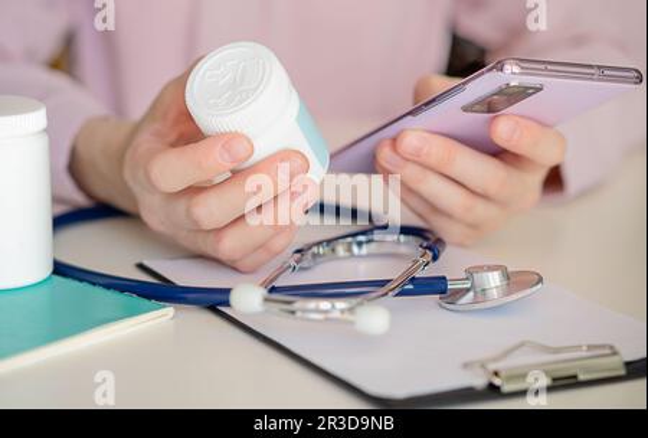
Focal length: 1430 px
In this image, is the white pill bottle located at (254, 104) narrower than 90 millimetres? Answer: yes
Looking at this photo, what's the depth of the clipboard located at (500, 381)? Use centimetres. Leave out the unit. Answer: 58.2
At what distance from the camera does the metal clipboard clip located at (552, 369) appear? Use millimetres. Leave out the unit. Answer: 589
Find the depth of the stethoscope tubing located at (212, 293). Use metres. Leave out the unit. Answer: 0.668
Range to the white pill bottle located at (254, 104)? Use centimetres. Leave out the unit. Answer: 64.9
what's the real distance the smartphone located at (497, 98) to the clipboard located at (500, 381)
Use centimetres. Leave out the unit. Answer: 17.9
